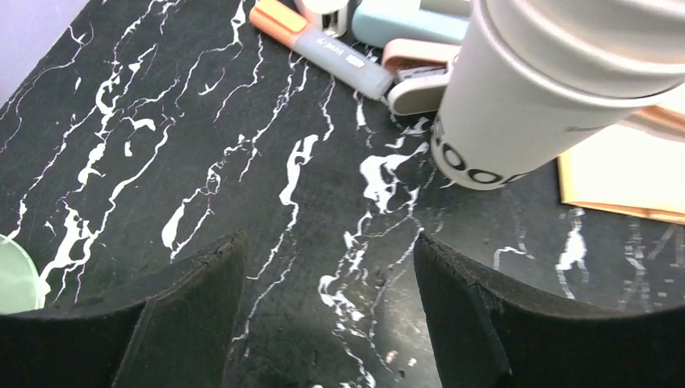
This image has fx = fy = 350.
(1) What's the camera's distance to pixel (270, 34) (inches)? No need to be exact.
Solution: 10 inches.
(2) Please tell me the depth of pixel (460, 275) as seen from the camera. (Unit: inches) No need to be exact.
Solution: 4 inches.
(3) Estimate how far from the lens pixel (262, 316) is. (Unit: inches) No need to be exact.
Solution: 8 inches.
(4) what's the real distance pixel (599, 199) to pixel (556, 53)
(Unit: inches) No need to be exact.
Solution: 6 inches.
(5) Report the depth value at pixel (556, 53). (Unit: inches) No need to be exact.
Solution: 4 inches.
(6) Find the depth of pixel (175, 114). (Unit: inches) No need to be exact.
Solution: 9 inches.
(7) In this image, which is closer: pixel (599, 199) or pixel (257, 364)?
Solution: Pixel (257, 364).
